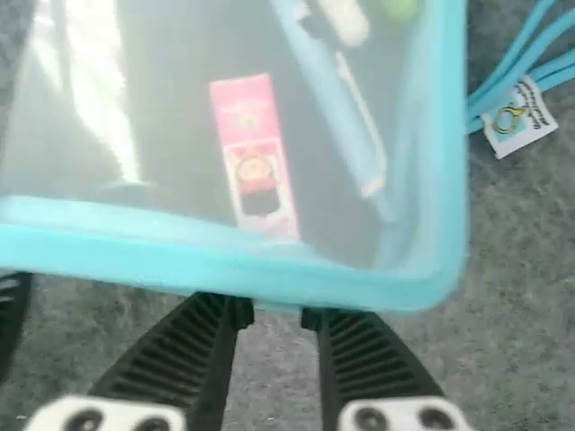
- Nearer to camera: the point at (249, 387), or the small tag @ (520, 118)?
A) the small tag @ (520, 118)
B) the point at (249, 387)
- A)
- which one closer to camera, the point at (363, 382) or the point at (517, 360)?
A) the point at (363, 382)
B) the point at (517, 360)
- A)
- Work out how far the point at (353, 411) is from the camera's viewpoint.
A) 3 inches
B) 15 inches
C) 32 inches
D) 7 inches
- A)
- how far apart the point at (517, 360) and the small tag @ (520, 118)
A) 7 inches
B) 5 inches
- B)
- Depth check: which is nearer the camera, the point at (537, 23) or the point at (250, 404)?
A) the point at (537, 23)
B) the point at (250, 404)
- A)
